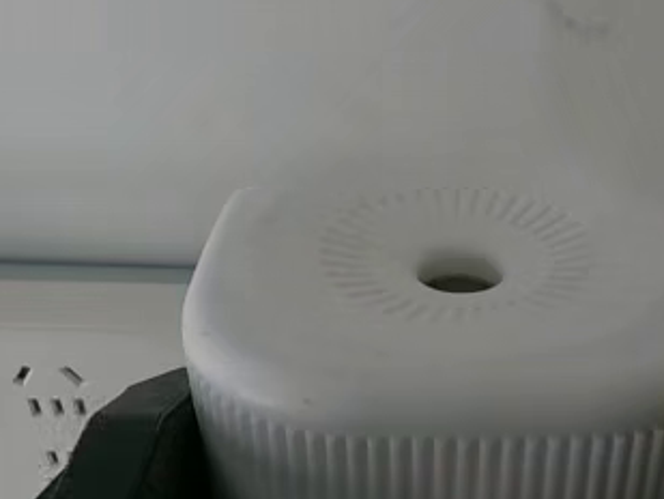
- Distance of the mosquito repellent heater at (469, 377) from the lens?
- 6.8cm
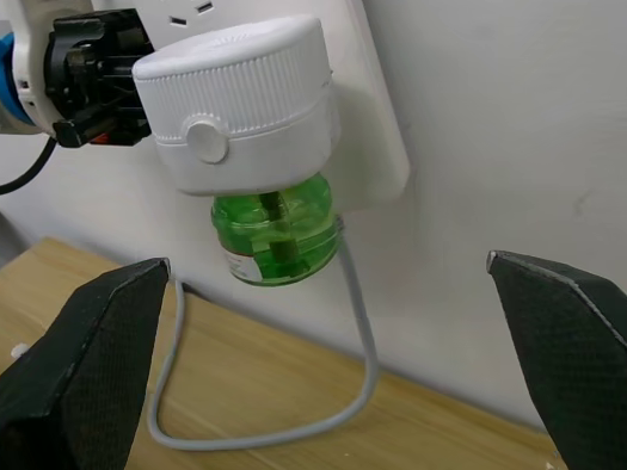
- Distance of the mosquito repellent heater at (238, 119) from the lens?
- 11.6cm
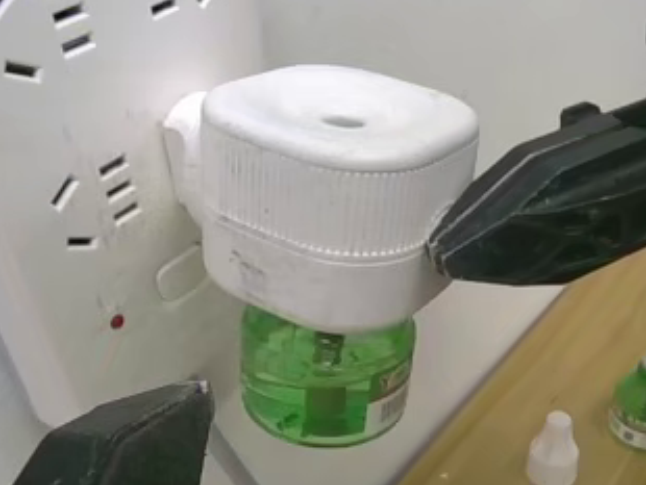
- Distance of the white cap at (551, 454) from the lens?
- 39.3cm
